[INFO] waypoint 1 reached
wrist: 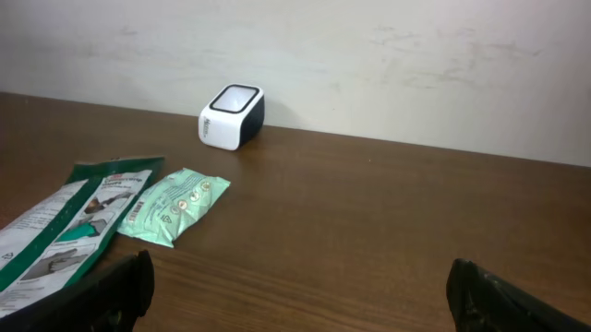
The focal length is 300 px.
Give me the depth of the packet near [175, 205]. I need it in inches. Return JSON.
{"result_in": 13.2}
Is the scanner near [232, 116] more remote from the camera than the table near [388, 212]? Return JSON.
{"result": true}
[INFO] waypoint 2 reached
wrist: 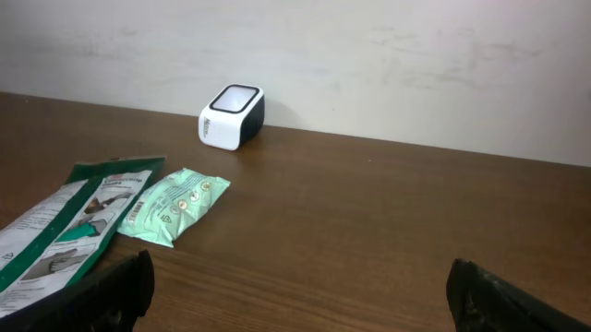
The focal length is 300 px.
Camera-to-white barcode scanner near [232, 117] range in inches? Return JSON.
{"result_in": 20.7}
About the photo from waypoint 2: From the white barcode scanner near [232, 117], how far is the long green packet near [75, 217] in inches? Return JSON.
{"result_in": 10.8}
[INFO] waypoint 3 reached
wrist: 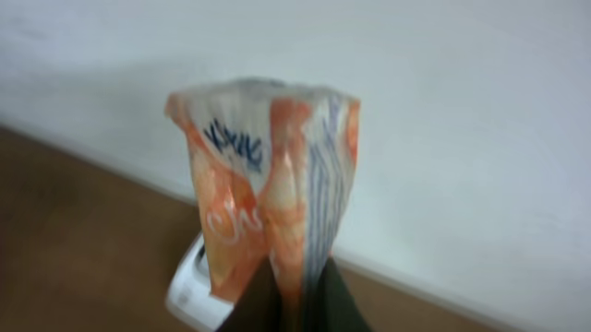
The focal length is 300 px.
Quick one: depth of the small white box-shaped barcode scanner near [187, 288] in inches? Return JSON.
{"result_in": 11.7}
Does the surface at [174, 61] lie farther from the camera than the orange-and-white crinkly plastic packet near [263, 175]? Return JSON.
{"result": true}
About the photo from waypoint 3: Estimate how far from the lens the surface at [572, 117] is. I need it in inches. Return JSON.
{"result_in": 8.7}
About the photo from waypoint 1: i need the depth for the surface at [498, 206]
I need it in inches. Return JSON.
{"result_in": 16.8}
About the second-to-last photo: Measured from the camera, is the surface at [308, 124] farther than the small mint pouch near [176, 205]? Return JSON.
{"result": true}
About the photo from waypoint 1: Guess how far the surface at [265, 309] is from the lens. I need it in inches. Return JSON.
{"result_in": 10.7}
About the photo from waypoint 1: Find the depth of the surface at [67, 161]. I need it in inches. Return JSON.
{"result_in": 19.4}
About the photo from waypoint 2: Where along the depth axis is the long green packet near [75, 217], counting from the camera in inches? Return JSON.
{"result_in": 13.4}
